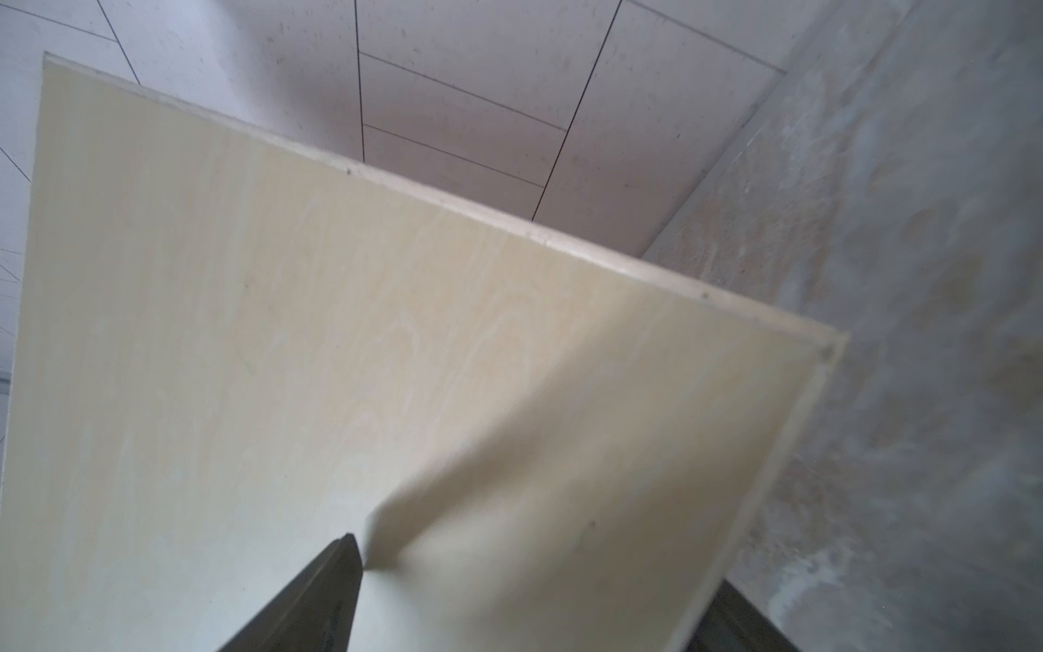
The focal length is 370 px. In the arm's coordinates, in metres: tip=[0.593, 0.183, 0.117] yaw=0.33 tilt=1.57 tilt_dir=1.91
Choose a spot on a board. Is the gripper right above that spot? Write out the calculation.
Board: pixel (313, 351)
Where the gripper would land: (509, 551)
Offset right in the picture ≈ 0.031 m, after correcting for the viewing angle (in raw pixels, the point is left of the landing spot)
Offset up in the picture ≈ 0.015 m
Picture right, in the arm's axes = (cos(yaw), sin(yaw)) = (cos(0.33), sin(0.33)) = (0.946, 0.324)
Picture up, in the arm's axes = (-sin(yaw), cos(yaw)) = (-0.324, 0.946)
Move = offset right × picture right + offset up × picture up = 0.031 × (0.946, 0.324) + 0.015 × (-0.324, 0.946) = (0.024, 0.024) m
New position = tip + move = (0.593, 0.183) + (0.024, 0.024) = (0.617, 0.207) m
Length of the move = √(0.024² + 0.024²) = 0.034 m
Lined up (within 0.02 m)? 0.034 ≥ 0.02, so no
